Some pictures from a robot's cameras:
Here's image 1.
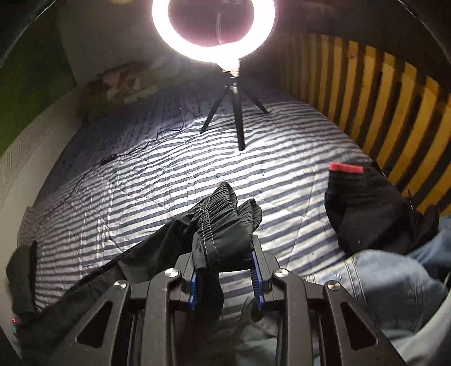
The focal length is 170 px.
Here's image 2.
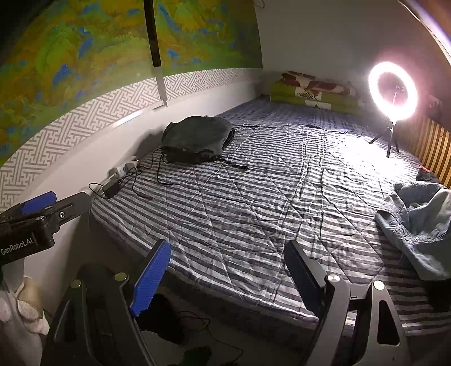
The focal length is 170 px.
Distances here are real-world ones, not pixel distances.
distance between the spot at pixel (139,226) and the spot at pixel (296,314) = 41.4 cm
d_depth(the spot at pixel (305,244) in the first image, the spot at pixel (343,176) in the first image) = 3.6 cm
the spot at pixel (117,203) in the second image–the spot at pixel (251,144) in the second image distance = 57.6 cm
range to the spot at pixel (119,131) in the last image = 64.4 cm
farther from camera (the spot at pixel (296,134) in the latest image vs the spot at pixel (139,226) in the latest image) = The spot at pixel (296,134) in the latest image
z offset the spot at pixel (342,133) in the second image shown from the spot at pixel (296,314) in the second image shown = 51.8 cm
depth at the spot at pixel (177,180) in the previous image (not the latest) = 36.6 cm
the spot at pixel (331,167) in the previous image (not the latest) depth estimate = 20.9 cm
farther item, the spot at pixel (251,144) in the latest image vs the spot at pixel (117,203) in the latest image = The spot at pixel (251,144) in the latest image
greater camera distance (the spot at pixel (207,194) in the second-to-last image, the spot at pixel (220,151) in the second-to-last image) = The spot at pixel (220,151) in the second-to-last image
